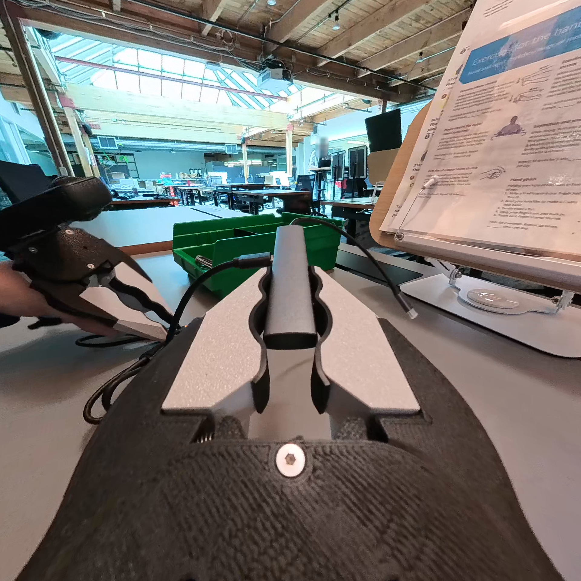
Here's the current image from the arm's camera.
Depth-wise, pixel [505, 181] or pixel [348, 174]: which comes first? pixel [505, 181]
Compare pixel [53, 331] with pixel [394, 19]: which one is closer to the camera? pixel [53, 331]
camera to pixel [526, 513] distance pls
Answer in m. ~0.141 m
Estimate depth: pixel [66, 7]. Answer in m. ~3.188 m
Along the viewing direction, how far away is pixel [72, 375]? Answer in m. ~0.248 m
